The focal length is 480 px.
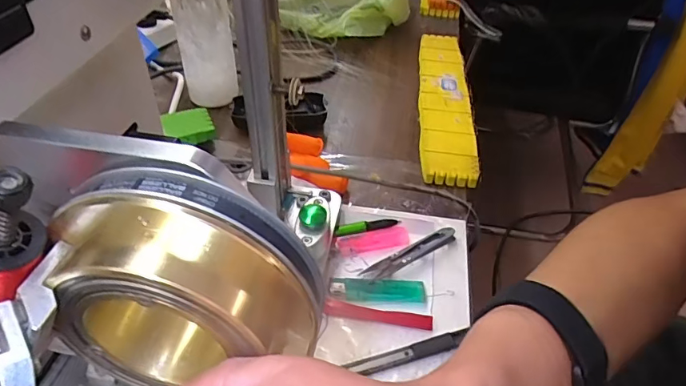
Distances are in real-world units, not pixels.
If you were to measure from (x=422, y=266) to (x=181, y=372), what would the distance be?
0.822 ft

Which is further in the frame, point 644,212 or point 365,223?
point 365,223

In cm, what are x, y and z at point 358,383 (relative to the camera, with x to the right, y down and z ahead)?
(0.5, 6.4, 16.1)

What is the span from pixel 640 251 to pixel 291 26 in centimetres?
61.6

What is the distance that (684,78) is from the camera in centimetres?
98.4

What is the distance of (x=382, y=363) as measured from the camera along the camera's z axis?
0.347 m

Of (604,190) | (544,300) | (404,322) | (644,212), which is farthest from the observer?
(604,190)

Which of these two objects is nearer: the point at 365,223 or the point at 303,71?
the point at 365,223

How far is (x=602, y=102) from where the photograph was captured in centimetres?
102.7

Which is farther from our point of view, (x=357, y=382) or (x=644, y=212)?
(x=644, y=212)

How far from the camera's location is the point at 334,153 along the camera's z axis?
0.548 m

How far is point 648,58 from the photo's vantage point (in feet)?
3.071

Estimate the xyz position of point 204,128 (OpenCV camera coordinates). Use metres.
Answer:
(-0.151, -0.070, 0.519)

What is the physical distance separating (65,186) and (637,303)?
0.287 metres

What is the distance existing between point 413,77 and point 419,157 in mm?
190

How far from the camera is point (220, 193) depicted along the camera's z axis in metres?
0.185

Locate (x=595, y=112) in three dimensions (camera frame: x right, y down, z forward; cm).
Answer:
(55.7, -17.7, 105.1)

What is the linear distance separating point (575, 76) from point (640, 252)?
2.659ft

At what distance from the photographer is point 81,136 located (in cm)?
19.6

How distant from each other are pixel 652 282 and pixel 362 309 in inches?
7.70

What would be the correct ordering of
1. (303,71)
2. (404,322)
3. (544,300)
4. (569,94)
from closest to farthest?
1. (544,300)
2. (404,322)
3. (303,71)
4. (569,94)

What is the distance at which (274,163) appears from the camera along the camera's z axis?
397 millimetres

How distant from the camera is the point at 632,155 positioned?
43.18 inches
